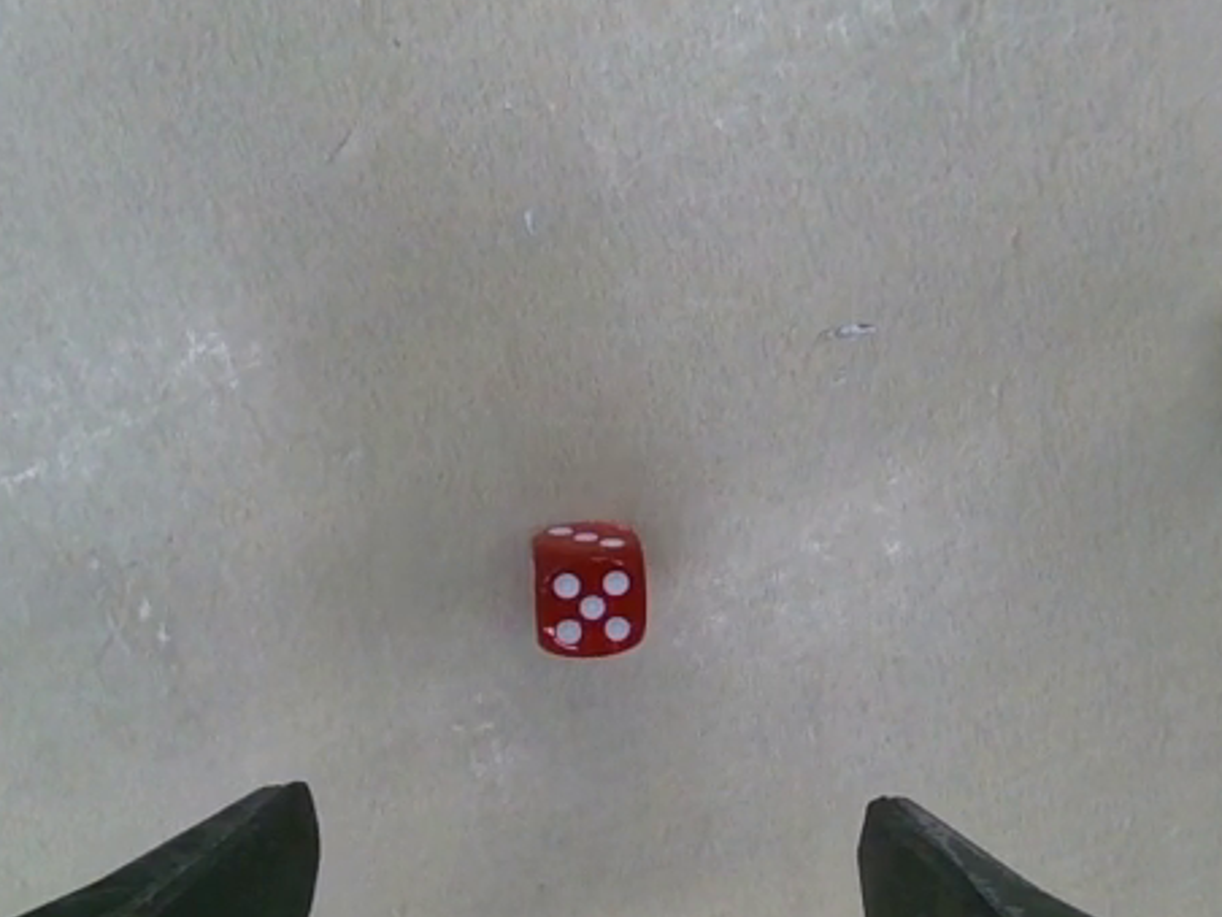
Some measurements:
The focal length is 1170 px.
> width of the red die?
1.7cm.
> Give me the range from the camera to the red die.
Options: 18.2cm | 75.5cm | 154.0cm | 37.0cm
18.2cm
